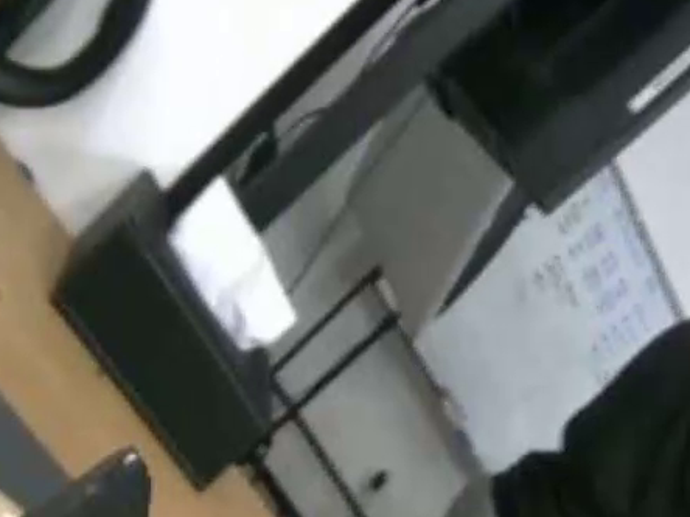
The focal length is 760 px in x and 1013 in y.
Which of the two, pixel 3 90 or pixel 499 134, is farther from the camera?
pixel 499 134

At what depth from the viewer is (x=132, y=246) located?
640mm

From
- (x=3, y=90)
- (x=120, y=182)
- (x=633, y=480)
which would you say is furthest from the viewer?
(x=633, y=480)

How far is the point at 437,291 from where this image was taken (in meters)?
1.76

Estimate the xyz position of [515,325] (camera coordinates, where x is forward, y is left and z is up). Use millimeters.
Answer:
(2814, -641, -194)

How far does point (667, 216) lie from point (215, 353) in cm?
256.0

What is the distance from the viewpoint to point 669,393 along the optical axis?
127.4 cm

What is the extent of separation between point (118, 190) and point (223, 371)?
179 millimetres

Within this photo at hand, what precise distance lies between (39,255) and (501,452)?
8.115 feet

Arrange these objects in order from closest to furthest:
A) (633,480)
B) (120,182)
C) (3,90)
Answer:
(3,90), (120,182), (633,480)

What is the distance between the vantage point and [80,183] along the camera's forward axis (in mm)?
748

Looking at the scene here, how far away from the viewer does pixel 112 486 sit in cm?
10.8

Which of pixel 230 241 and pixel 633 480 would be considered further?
pixel 633 480

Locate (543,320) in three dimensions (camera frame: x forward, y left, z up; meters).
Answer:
(2.812, -0.747, -0.180)

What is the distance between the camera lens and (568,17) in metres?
0.85

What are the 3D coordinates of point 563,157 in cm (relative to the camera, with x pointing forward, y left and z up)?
(72.8, -21.0, 7.1)

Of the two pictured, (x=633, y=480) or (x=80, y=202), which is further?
(x=633, y=480)

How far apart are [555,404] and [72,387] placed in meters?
2.52

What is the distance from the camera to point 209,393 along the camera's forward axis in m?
0.69

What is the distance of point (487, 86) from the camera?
0.86 m

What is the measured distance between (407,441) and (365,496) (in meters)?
0.26

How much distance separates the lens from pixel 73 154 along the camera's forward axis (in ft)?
2.43

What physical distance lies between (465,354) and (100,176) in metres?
2.22
